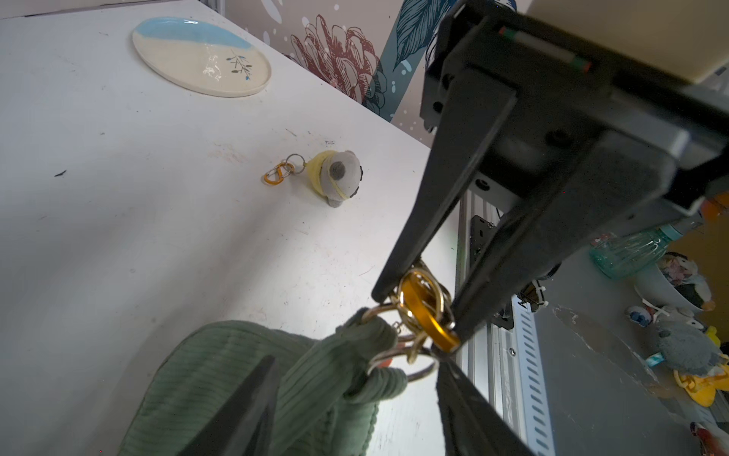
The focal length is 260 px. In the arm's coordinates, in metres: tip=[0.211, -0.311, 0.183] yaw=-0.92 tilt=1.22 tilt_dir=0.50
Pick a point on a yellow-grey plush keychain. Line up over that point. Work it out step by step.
Yellow-grey plush keychain: at (335, 177)
Spot straight below the gripper: (285, 420)
Gap right in the image ≈ 0.012 m
Gap up in the image ≈ 0.236 m
Image right, in the arm's axes = (cos(yaw), sin(yaw)) = (cos(-0.92), sin(-0.92)) = (0.606, -0.796)
Image up, in the arm's axes = (-sin(yaw), cos(yaw)) = (0.796, 0.606)
Move = gap right × image right + gap up × image up = 0.012 × (0.606, -0.796) + 0.236 × (0.796, 0.606) = (0.195, 0.133) m
New position = tip + move = (0.211, -0.311) + (0.195, 0.133) = (0.406, -0.178) m
Length of the move = √(0.195² + 0.133²) = 0.236 m
Already lined up (within 0.02 m)? 0.236 ≥ 0.02, so no
